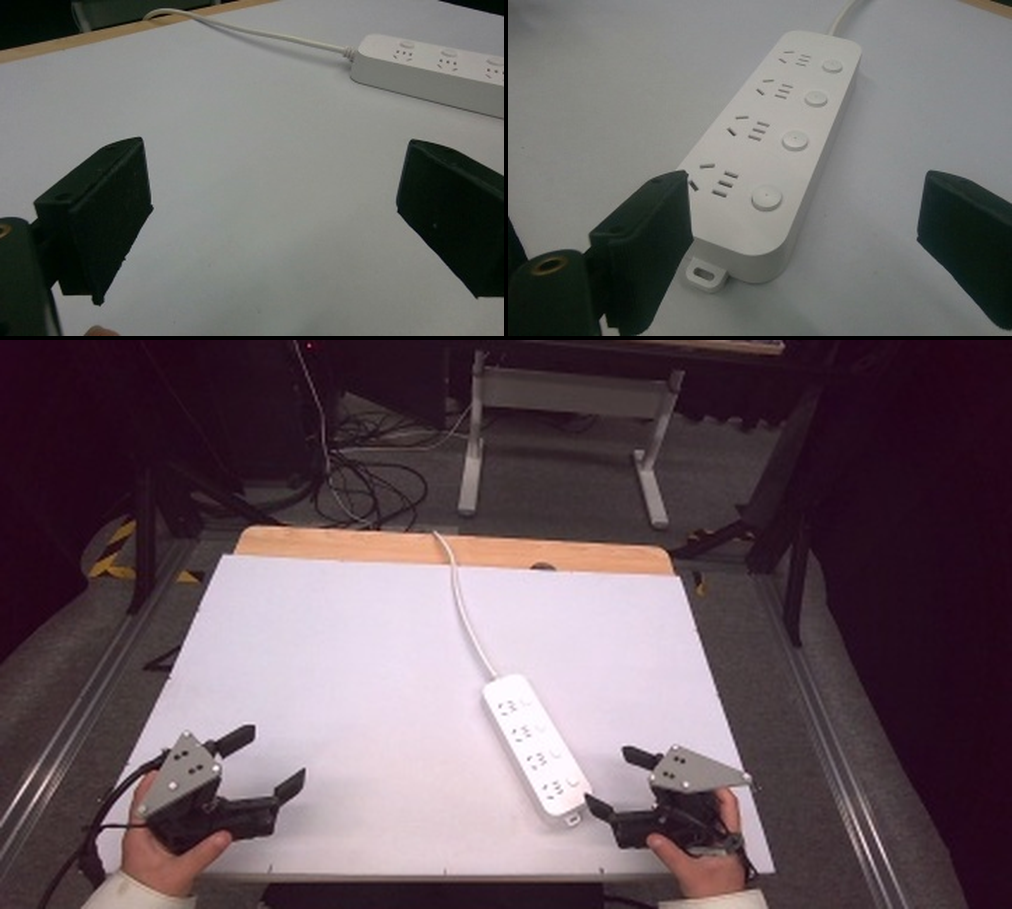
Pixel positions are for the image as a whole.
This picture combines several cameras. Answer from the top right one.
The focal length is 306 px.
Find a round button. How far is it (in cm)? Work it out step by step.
Position in the image: (766, 198)
Edge pixels: (752, 199), (782, 199)
Size in the image = 782 - 752 = 30 px
Real size ≈ 1.4 cm
Depth = focal length × real size / size in the image = 306 × 1.4 / 30 = 14.3 cm
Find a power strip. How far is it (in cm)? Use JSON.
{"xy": [771, 150], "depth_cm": 16.8}
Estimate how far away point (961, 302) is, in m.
0.149
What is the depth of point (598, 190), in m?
0.184
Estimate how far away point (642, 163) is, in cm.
20.1
